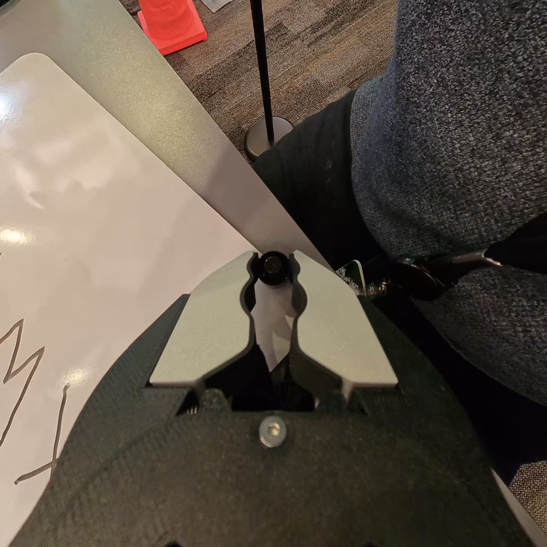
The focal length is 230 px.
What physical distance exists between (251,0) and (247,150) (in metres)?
0.444

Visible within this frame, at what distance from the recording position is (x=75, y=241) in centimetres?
15.9

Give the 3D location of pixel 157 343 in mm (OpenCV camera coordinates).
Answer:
(-37, 22, 73)

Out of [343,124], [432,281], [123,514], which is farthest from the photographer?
[343,124]

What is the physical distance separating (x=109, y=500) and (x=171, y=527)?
1.2cm

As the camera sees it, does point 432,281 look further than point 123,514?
Yes

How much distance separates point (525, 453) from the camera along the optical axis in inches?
7.80

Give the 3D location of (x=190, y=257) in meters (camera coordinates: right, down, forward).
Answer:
(-0.055, -0.010, 0.151)

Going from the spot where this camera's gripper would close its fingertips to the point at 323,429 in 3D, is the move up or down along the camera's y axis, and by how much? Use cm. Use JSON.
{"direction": "down", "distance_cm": 4.4}

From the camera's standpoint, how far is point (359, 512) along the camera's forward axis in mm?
39

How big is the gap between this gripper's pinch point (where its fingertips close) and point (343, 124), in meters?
0.219

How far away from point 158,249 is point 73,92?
154 mm

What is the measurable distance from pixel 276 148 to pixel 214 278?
28.2 centimetres

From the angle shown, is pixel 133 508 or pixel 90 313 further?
pixel 90 313

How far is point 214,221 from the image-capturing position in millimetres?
154

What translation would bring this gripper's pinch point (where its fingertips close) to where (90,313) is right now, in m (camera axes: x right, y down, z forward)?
(-0.119, 0.037, 0.006)

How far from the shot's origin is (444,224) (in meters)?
0.130

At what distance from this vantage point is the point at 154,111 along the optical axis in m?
0.174

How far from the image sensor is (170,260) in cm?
15.2

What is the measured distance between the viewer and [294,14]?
1.153 meters

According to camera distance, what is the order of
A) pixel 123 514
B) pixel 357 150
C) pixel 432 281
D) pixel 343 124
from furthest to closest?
pixel 343 124 > pixel 357 150 > pixel 432 281 > pixel 123 514

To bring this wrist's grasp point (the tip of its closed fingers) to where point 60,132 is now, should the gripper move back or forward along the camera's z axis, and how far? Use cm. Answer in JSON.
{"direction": "forward", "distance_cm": 3.3}

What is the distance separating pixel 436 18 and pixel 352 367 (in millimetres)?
154

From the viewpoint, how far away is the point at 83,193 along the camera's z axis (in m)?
0.165

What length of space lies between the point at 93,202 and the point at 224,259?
10.6 cm

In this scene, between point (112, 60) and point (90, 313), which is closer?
point (90, 313)

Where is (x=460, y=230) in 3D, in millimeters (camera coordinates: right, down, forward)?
(101, -23, 123)
